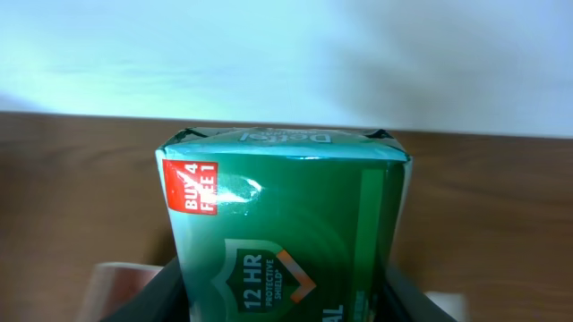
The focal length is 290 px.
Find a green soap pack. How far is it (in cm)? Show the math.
Pixel: (285, 196)
Opposite edges: (172, 224), (396, 224)
Size in the image = 396 - 172 = 224 px
Physical size ≈ 4.7 cm
Distance from the camera = focal length · physical size / size in the image = 290 · 4.7 / 224 = 6.1 cm
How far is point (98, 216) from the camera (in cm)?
51.9
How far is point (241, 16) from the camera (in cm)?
32.7
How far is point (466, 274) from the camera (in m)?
0.405
